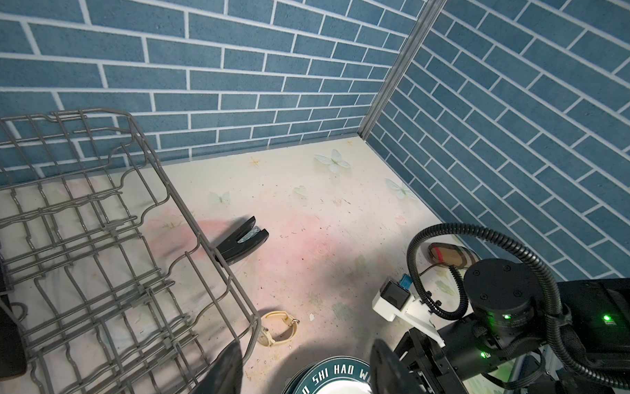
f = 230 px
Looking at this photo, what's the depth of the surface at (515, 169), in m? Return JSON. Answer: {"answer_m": 0.643}
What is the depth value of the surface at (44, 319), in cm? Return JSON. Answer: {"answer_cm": 26.1}
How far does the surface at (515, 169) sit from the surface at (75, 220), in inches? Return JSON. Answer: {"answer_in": 37.6}
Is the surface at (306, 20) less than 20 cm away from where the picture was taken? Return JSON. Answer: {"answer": false}
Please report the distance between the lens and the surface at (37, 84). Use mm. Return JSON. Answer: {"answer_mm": 318}
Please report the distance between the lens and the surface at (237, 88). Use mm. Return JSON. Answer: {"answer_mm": 510}
